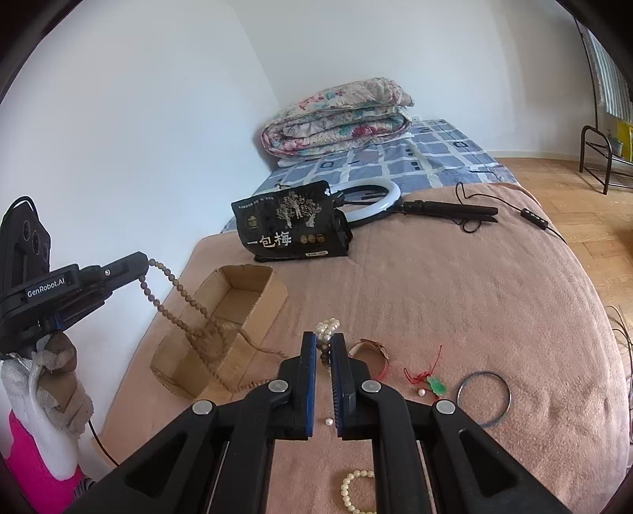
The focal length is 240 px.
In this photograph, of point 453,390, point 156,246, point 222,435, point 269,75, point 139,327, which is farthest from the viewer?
point 269,75

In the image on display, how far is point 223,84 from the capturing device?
839 mm

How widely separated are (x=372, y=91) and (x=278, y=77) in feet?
2.583

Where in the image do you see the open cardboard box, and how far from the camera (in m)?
(253,269), 0.441 m

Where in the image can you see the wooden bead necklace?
(180, 307)

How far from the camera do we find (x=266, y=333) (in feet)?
1.291

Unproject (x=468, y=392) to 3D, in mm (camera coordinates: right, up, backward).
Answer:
(173, -135, -219)

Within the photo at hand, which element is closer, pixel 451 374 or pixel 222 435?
pixel 222 435

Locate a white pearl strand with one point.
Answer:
(327,327)

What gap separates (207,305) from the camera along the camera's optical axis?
1.518 feet

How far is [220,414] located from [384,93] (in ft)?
3.752

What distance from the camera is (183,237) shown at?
70.0 cm

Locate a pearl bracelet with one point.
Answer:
[356,490]

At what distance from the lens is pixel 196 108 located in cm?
70.8

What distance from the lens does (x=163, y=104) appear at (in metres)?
0.563

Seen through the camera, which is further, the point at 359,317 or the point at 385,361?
the point at 359,317

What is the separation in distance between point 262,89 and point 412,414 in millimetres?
1644

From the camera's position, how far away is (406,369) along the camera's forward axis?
27.1cm

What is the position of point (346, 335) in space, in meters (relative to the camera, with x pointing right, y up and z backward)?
(0.040, -0.087, -0.340)

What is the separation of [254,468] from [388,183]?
0.657 m

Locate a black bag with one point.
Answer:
[291,227]

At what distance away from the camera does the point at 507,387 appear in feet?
0.647

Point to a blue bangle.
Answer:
(484,397)
